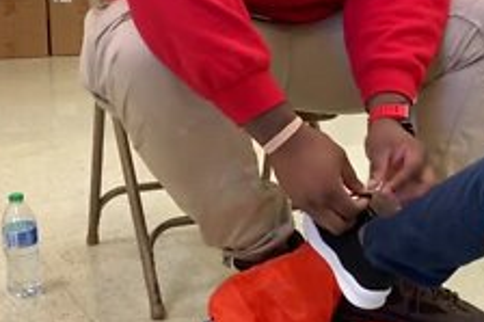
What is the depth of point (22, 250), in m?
1.555
